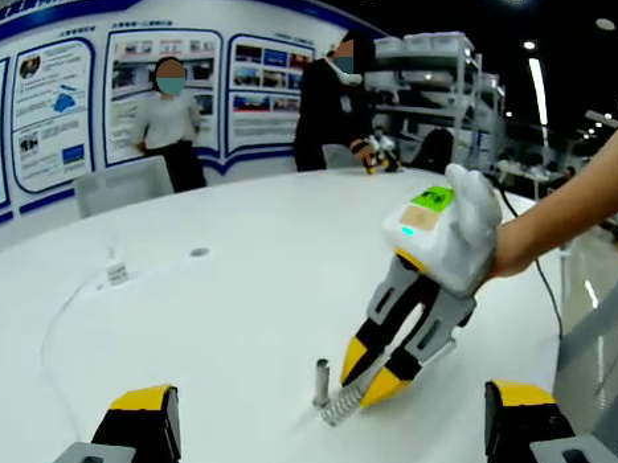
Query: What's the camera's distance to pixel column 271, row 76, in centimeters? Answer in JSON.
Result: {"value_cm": 225.5}
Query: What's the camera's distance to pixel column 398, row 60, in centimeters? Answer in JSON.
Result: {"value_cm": 226.9}
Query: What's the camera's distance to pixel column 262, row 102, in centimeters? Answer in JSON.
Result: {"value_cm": 230.3}
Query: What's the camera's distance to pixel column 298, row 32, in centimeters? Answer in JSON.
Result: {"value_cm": 223.5}
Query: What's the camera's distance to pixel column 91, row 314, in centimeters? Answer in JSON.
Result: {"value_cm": 31.8}
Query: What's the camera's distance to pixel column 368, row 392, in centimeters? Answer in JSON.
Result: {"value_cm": 20.2}
